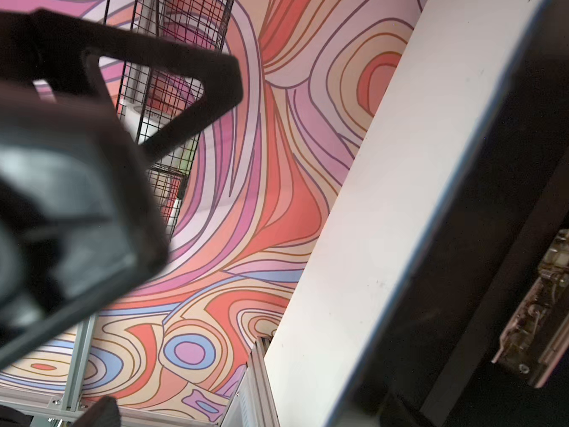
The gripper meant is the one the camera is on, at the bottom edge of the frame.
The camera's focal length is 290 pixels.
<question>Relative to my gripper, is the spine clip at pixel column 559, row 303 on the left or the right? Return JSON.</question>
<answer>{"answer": "right"}</answer>
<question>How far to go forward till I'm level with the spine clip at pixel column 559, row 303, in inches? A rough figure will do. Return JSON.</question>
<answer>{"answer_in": 3}</answer>
